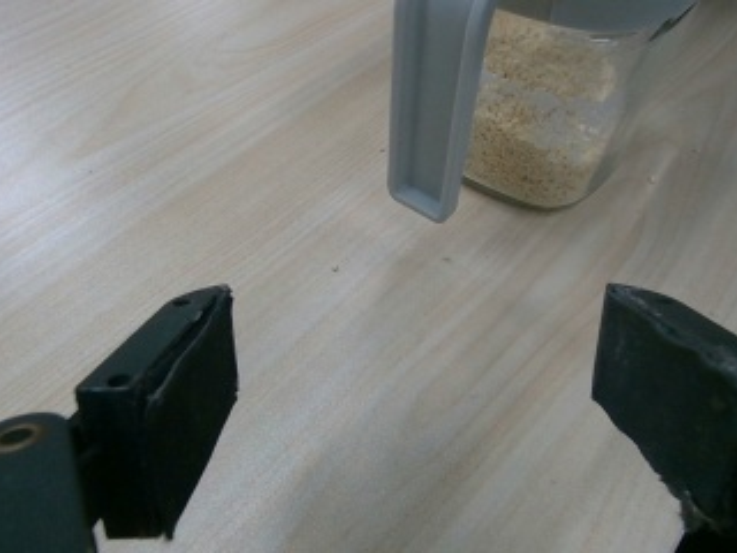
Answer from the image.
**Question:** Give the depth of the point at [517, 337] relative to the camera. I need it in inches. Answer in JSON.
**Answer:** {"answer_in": 6.0}

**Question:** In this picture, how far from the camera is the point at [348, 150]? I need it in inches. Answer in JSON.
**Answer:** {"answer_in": 8.1}

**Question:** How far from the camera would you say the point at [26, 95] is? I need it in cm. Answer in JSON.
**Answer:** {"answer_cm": 23.8}

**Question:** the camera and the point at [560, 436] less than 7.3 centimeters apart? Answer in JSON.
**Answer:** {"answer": false}

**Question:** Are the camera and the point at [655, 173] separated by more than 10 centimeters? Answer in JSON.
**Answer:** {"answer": true}

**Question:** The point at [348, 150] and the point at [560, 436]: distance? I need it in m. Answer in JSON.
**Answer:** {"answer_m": 0.132}

